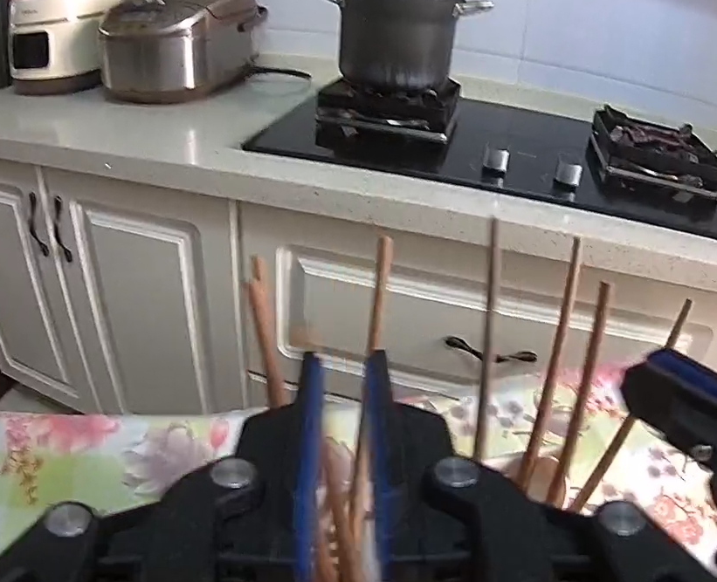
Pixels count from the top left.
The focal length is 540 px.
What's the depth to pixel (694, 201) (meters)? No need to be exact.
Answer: 0.70 m or so.
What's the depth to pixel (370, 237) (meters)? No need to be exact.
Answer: 0.68 m or so.
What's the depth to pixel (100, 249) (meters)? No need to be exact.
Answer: 0.84 m or so.
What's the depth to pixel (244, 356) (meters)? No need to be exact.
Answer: 0.88 m or so.
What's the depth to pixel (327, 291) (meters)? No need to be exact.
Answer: 0.75 m or so.
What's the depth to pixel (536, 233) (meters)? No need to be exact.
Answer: 0.60 m or so.
